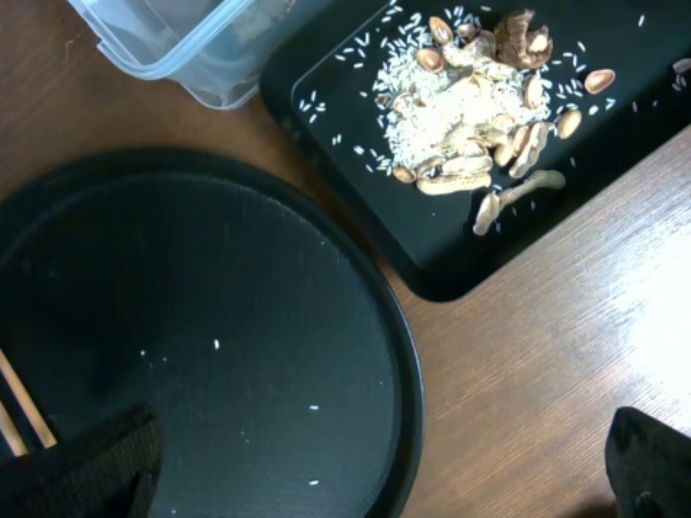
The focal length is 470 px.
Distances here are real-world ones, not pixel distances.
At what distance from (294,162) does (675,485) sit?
293 millimetres

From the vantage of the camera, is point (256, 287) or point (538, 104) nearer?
point (538, 104)

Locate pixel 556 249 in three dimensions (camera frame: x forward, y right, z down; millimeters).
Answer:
(315, 146, -7)

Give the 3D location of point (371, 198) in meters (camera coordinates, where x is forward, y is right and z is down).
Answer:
(0.324, 0.019, -0.041)

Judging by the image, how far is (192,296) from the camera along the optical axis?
1.150ft

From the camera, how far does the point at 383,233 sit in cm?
32.1

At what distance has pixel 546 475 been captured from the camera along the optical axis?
337 millimetres

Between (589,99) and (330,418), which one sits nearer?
(589,99)

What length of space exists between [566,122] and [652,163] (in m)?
0.066

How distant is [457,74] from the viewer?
11.67 inches

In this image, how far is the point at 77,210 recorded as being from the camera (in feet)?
1.164

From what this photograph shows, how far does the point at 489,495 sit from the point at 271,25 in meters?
0.351

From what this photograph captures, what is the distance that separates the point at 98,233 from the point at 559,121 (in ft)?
1.087

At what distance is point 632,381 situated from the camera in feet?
1.049

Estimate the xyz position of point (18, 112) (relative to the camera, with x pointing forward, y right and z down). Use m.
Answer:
(0.354, -0.233, -0.105)

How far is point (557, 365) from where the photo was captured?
0.325 m

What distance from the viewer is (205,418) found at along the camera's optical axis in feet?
1.190

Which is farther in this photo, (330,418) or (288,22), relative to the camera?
(330,418)

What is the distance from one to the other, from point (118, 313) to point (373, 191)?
209mm

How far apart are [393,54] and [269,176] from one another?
0.115m

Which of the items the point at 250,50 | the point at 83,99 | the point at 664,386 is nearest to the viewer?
the point at 250,50

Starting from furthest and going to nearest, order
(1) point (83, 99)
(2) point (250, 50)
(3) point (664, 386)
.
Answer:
(1) point (83, 99) → (3) point (664, 386) → (2) point (250, 50)

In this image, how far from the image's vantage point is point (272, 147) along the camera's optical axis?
331 millimetres
